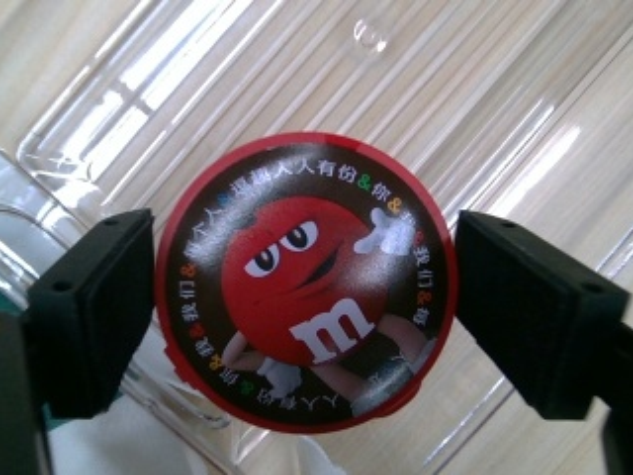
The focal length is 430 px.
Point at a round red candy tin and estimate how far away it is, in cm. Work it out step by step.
Position in the image: (305, 262)
Edges: (306, 133), (306, 432)
Apparent size = 432 − 133 = 299 px
True size ≈ 5.9 cm
Depth = focal length × true size / apparent size = 430 × 5.9 / 299 = 8.5 cm
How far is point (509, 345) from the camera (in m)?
0.082
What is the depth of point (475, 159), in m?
0.169
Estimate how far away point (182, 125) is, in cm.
16.7
